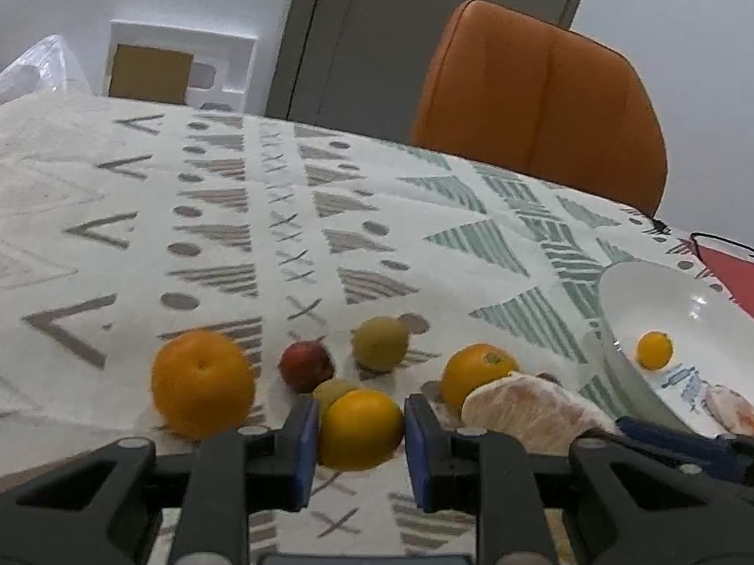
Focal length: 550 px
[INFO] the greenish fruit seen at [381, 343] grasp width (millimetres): 27
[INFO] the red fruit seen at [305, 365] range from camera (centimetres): 23.3
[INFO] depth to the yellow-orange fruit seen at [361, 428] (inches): 5.1
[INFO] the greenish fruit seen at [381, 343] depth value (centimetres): 25.7
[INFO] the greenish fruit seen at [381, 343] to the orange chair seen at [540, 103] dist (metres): 0.676
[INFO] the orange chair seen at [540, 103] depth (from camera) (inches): 31.5
